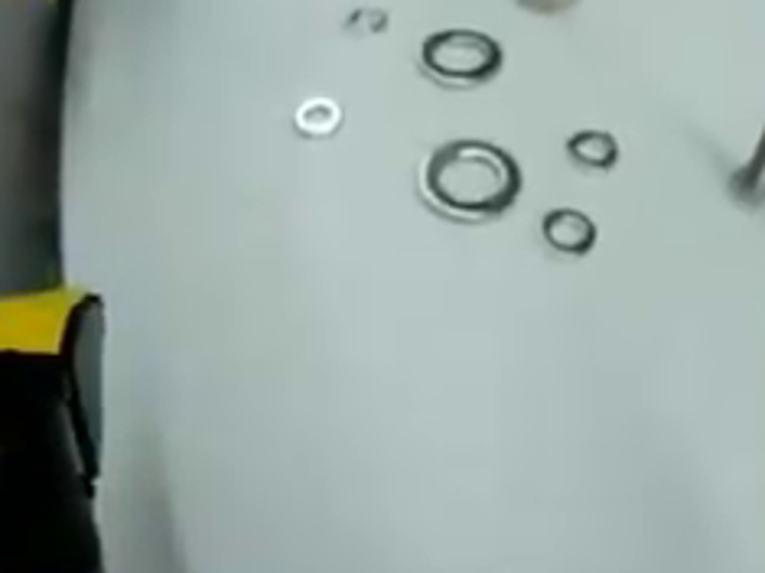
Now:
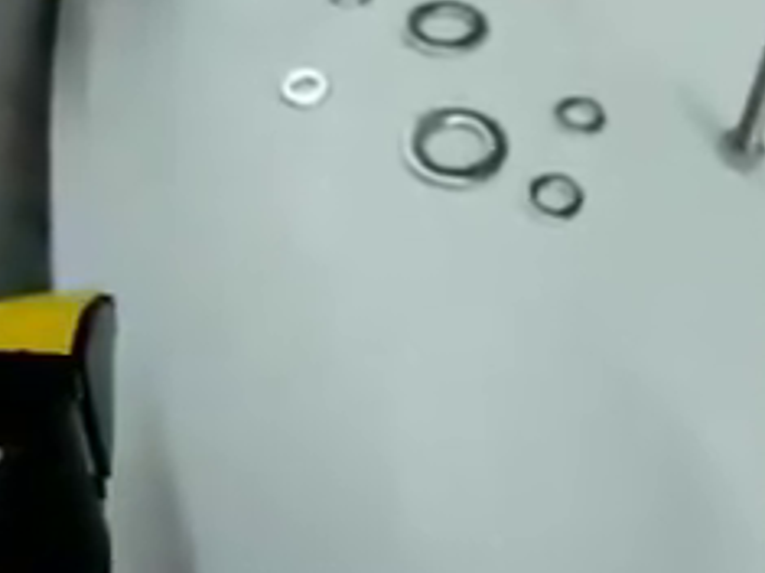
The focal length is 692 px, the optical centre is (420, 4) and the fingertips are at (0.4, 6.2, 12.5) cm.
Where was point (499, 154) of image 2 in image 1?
[512, 188]
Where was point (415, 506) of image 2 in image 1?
[418, 534]
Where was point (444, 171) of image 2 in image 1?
[457, 205]
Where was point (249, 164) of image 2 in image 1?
[259, 192]
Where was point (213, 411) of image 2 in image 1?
[215, 436]
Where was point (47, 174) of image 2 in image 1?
[57, 192]
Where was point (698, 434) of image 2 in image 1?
[703, 466]
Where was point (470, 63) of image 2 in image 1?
[484, 94]
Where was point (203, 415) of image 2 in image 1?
[205, 431]
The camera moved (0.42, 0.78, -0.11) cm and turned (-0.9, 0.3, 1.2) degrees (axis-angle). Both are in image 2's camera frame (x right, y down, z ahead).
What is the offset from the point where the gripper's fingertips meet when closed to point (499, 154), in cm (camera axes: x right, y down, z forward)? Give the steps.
Same point in image 1: (512, 188)
Lens distortion: too large to triangulate
Depth by eye: about 24.0 cm
Right of the camera = (x - centre x) * depth / focal length = (499 - 420) * 24.0 / 692 = 2.7 cm
Down from the camera = (y - centre y) * depth / focal length = (154 - 4) * 24.0 / 692 = 5.2 cm
From the fingertips = (right, down, depth) - fingertips = (2.7, 5.2, 24.0) - (0.4, 6.2, 12.5) = (2.3, -1.0, 11.5) cm
If I closed now, would that point be between the fingertips? no
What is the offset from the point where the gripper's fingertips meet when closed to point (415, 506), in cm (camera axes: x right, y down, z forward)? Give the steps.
Same point in image 1: (418, 534)
Lens distortion: too large to triangulate
Depth by eye: about 14.0 cm
Right of the camera: about -0.1 cm
Down from the camera: about 12.6 cm
From the fingertips = (right, down, depth) - fingertips = (-0.1, 12.6, 14.0) - (0.4, 6.2, 12.5) = (-0.5, 6.4, 1.5) cm
If I closed now, would that point be between the fingertips? no
